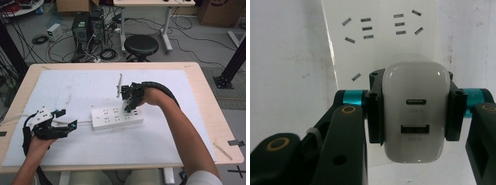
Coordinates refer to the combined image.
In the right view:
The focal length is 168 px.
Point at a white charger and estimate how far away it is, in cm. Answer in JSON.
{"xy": [414, 116], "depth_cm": 7.5}
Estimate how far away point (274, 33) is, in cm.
14.8
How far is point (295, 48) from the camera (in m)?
0.15
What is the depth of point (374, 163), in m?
0.14
